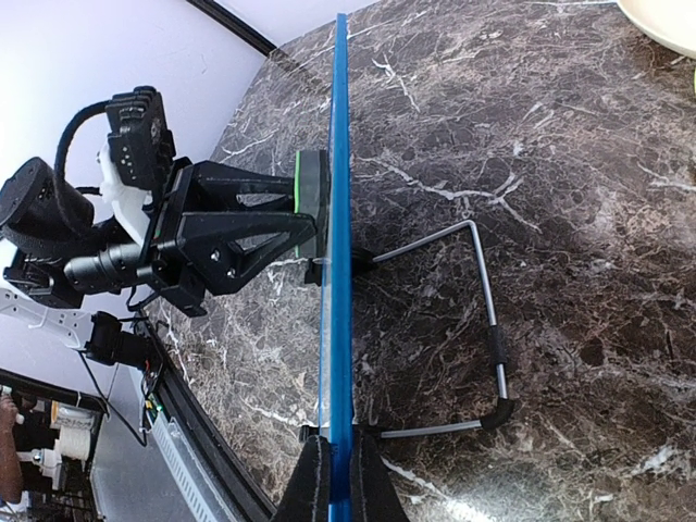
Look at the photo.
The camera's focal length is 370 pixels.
**Let me know the depth of the spot at pixel (x=184, y=310). (in millimeters)**
236 millimetres

**the camera and the spot at pixel (x=609, y=499) more than 100 millimetres apart? Reply YES or NO.**
YES

**I need to know if the spot at pixel (x=574, y=19) is closer than 560 millimetres to the camera. Reply YES or NO.**
YES

**What's the distance between the spot at pixel (x=474, y=23) and the spot at pixel (x=574, y=19)? (in millimeters)**
128 millimetres

**closest to cam between the spot at pixel (x=474, y=23) and the spot at pixel (x=57, y=91)?**
The spot at pixel (x=474, y=23)

**Can you tell how far the spot at pixel (x=638, y=208) is from the camera? (in millimeters)**
187 millimetres

**How far does the spot at pixel (x=542, y=383) lie from the point of view of this shot? (in millimeters)**
200 millimetres

